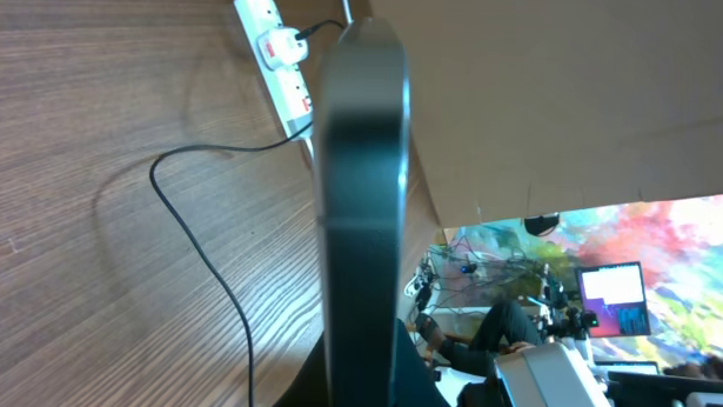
How much farther point x=477, y=235 is than point x=182, y=100 from the camera: 212.8 centimetres.
The z-distance from the camera to point x=118, y=137 is 36.4 centimetres.
The estimated depth of point x=228, y=60 from the camera is 48.9 centimetres.
Going straight from point x=430, y=85 to point x=606, y=134 covers 36.9 centimetres.
